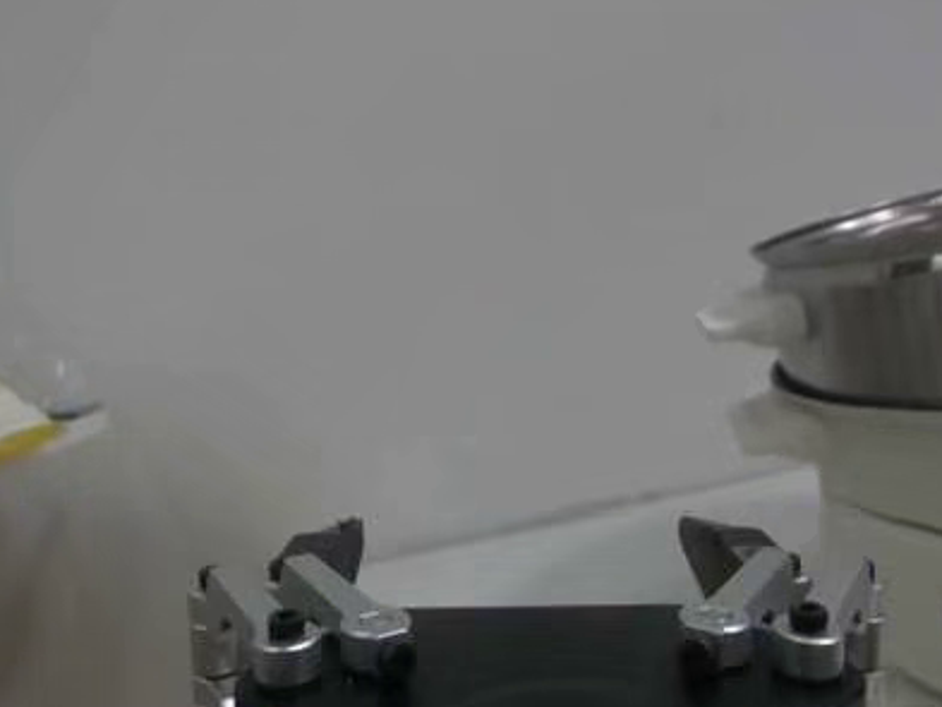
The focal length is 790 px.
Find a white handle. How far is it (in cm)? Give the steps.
Pixel: (758, 319)
Edge pixels: (698, 318), (804, 318)
Size in pixels = 804 - 698 = 106 px
True size ≈ 5.0 cm
Depth = focal length × true size / size in pixels = 790 × 5.0 / 106 = 37.3 cm
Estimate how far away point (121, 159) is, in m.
0.744
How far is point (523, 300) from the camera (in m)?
0.723
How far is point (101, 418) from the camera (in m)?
0.657
